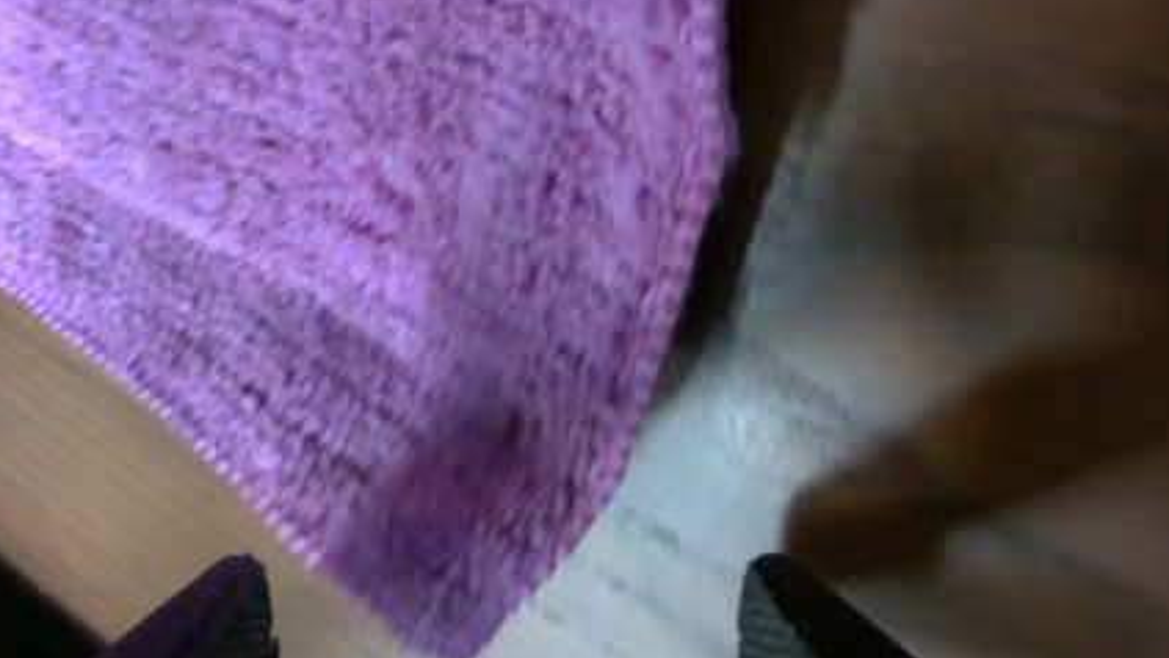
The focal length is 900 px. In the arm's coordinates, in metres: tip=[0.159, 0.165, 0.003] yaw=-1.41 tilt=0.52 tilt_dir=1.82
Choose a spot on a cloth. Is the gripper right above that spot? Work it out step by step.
Cloth: pixel (255, 64)
Where the gripper would land: (492, 623)
Offset right in the image: about -0.039 m
Offset up in the image: about 0.051 m
Image right, in the arm's axes = (cos(yaw), sin(yaw)) = (cos(-1.41), sin(-1.41)) = (0.160, -0.987)
Image up, in the arm's axes = (-sin(yaw), cos(yaw)) = (0.987, 0.160)
Move = offset right * image right + offset up * image up = -0.039 * (0.160, -0.987) + 0.051 * (0.987, 0.160) = (0.044, 0.047) m
Goal = tip + move = (0.159, 0.165) + (0.044, 0.047) = (0.203, 0.212) m
Length of the move = sqrt(0.044^2 + 0.047^2) = 0.064 m
Lined up (within 0.02 m)? 0.064 >= 0.02, so no
